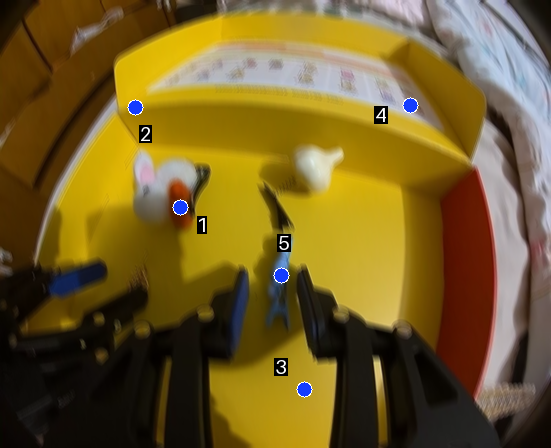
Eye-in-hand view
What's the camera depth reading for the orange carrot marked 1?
127 mm
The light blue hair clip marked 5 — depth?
119 mm
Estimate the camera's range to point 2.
148 mm
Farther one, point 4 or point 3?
Point 4
